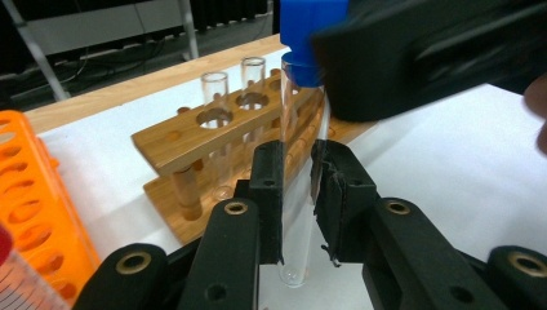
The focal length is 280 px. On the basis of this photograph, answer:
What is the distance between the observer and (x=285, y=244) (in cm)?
9.6

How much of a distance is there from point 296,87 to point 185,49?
83.41 inches

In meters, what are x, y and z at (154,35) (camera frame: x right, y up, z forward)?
(-0.846, 0.850, 1.975)

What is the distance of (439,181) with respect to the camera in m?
0.252

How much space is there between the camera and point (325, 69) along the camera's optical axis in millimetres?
63

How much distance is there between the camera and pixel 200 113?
0.174 metres

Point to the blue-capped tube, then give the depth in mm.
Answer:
(297, 160), 75 mm

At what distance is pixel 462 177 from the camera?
0.256 meters

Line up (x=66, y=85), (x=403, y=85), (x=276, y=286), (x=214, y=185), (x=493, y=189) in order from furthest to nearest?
(x=66, y=85), (x=493, y=189), (x=214, y=185), (x=276, y=286), (x=403, y=85)

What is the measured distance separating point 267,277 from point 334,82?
6.21 inches

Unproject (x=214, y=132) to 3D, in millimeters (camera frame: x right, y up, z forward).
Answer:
(-34, 13, 161)

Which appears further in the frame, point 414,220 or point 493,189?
point 493,189

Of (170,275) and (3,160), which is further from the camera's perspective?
(3,160)

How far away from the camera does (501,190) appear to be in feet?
0.807

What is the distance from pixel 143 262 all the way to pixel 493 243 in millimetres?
246

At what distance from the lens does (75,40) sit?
53.16 inches

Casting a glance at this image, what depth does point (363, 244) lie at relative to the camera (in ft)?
0.255

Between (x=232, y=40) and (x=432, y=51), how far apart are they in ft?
7.309
